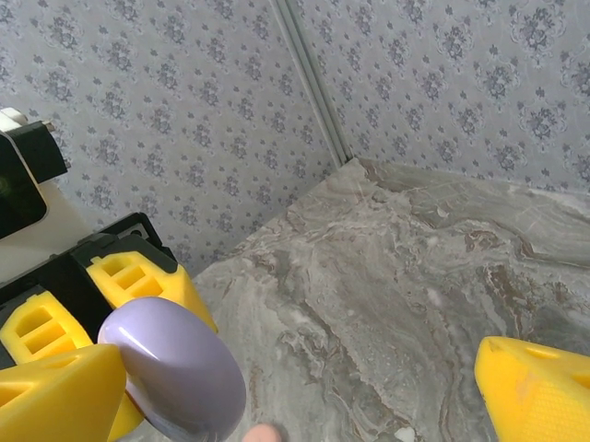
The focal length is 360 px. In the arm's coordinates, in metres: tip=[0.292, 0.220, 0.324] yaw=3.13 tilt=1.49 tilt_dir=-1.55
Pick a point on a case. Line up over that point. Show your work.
Case: pixel (175, 373)
Where the gripper would land: below the picture
Offset right in the picture ≈ -0.029 m
Offset up in the picture ≈ -0.004 m
Picture right, in the arm's axes = (cos(yaw), sin(yaw)) = (cos(3.13), sin(3.13)) = (-1.000, 0.012)
Picture up, in the arm's axes = (-sin(yaw), cos(yaw)) = (-0.012, -1.000)
Move = offset right × picture right + offset up × picture up = -0.029 × (-1.000, 0.012) + (-0.004) × (-0.012, -1.000) = (0.029, 0.004) m
New position = tip + move = (0.292, 0.220) + (0.029, 0.004) = (0.321, 0.224) m
Length of the move = √(0.029² + 0.004²) = 0.029 m
Lined up to begin with (within 0.02 m)? 0.029 ≥ 0.02, so no
